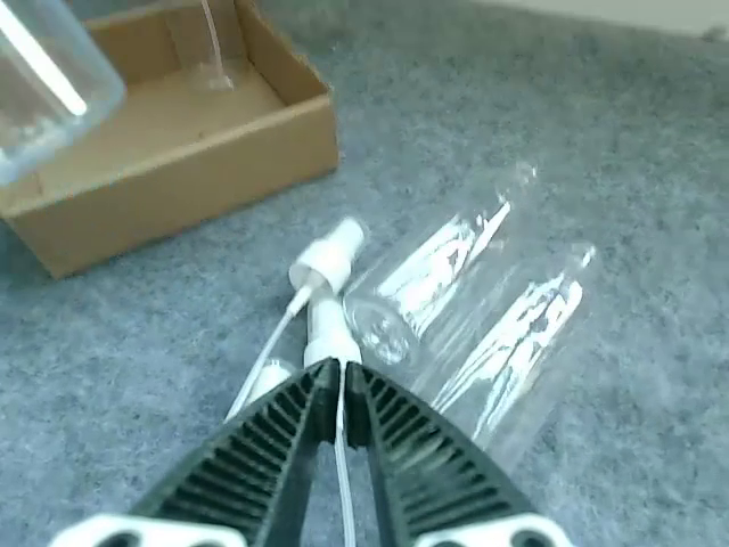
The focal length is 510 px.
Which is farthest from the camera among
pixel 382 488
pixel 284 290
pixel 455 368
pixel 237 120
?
pixel 237 120

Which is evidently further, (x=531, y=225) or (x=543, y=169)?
(x=543, y=169)

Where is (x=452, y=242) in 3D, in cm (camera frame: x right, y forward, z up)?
(3.6, 24.6, 1.5)

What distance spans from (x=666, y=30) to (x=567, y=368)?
286 mm

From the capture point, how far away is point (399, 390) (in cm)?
11.3

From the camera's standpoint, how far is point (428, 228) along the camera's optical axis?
0.829 feet

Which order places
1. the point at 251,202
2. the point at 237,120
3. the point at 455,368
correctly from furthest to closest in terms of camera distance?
the point at 237,120 > the point at 251,202 > the point at 455,368

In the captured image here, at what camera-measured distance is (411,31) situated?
373 millimetres

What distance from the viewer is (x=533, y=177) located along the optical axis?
0.896ft

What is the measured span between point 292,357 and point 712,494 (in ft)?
0.52

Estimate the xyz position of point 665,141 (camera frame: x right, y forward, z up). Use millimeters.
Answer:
(160, 286, 73)

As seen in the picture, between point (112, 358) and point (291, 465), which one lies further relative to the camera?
point (112, 358)

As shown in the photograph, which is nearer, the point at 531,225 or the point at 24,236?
the point at 24,236

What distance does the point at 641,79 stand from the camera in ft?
1.06

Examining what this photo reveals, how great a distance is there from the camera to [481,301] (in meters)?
0.22

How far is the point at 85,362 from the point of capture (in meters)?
0.21

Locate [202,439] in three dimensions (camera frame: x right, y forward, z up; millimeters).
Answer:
(-65, 190, -61)

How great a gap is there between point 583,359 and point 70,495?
0.20 meters

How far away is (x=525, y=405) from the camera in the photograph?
0.637 ft

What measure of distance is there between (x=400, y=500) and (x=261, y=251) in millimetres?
181

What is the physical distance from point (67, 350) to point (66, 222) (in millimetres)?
54

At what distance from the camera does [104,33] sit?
1.006 ft

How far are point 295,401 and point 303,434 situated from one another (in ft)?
0.05
